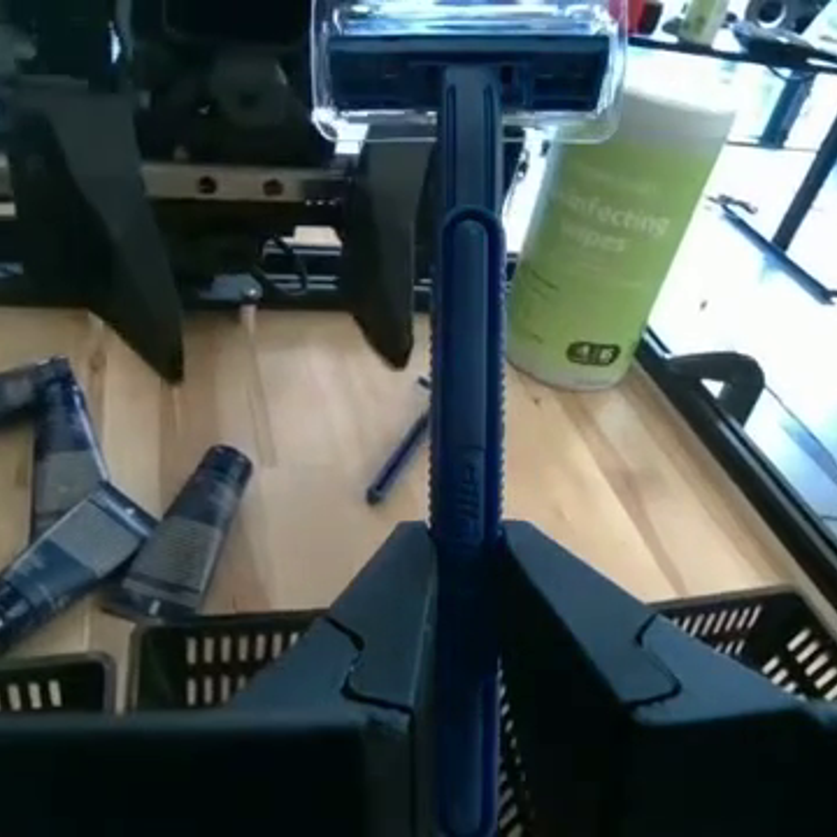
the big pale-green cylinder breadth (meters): 0.098
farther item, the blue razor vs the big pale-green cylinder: big pale-green cylinder
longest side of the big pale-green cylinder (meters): 0.208
